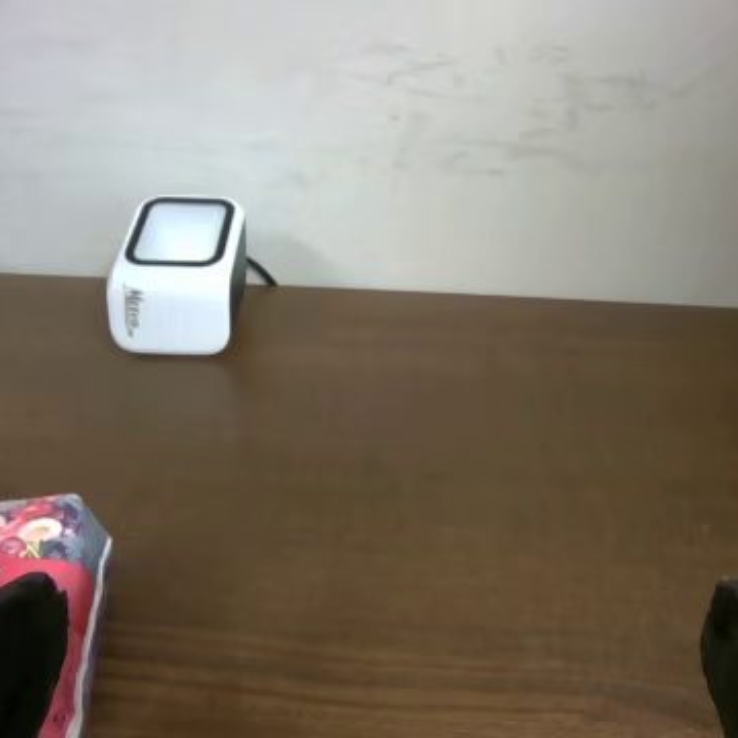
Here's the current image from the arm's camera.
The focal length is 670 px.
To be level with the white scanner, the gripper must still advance 0.39 metres.
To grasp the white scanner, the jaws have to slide left.
